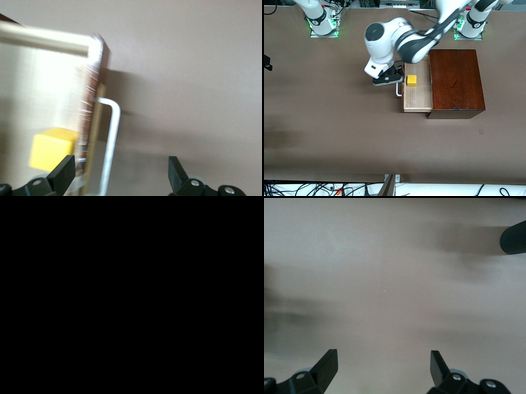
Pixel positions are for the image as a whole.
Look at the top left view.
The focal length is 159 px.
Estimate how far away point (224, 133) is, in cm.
37.3
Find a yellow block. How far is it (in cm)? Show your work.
Position in the image: (51, 147)
Edge pixels: (47, 170), (57, 127)
Size in the image = √((57 − 47)² + (170 − 127)²) = 44 px
True size ≈ 6.7 cm
Distance from the camera = focal length × true size / size in the image = 159 × 6.7 / 44 = 24.2 cm
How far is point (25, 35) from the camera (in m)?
0.214
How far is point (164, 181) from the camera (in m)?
0.391
